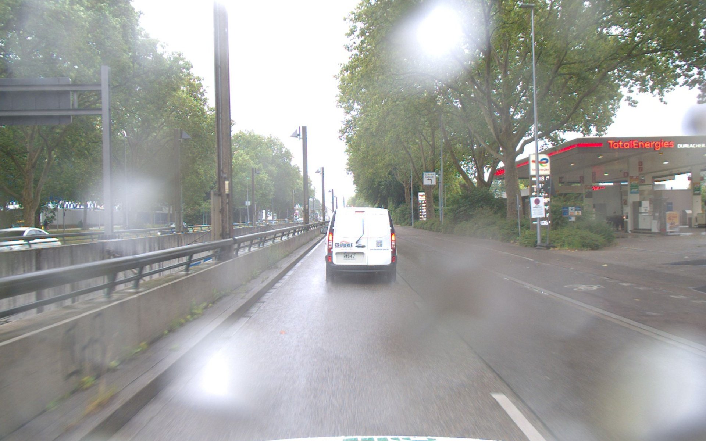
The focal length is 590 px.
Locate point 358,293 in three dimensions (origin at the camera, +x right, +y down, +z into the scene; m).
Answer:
(0.00, 1.57, 12.90)

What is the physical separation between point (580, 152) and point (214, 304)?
31.5 meters

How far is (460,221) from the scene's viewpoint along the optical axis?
1826 inches

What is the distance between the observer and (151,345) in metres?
6.50

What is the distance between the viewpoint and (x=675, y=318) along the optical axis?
358 inches

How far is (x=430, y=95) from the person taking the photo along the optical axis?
47.6m

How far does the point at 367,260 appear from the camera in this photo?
1361 centimetres

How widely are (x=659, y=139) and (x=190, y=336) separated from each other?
36128mm

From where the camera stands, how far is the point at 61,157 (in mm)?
47264

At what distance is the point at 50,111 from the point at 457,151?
156 feet

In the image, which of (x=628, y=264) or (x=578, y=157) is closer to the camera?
(x=628, y=264)

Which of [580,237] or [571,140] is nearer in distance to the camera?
[580,237]

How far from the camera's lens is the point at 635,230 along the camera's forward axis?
1573 inches

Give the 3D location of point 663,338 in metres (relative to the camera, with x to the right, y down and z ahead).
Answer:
(4.01, 1.53, 7.82)

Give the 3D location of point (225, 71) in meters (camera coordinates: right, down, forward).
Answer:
(-2.68, -2.79, 11.97)

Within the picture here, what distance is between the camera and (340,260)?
1360 centimetres

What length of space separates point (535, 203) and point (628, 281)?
480 inches

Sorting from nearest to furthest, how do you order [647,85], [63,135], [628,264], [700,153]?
[628,264] → [647,85] → [700,153] → [63,135]

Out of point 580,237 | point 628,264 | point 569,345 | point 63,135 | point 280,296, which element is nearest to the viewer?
point 569,345

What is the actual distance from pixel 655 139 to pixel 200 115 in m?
44.7

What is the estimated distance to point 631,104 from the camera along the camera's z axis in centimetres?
3924

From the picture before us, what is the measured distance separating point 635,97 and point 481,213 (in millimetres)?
12311

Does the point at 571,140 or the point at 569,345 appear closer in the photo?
the point at 569,345
